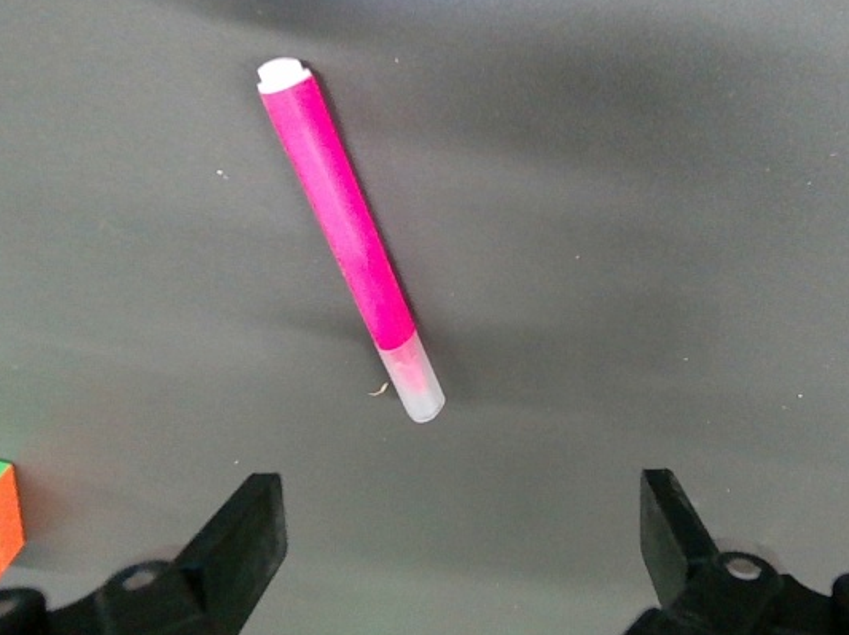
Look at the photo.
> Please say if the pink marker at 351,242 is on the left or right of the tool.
left
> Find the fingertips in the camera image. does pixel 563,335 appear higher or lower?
higher
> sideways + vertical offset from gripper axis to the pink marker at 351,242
left: 3.7 cm / up: 7.1 cm
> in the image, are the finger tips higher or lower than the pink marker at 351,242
lower
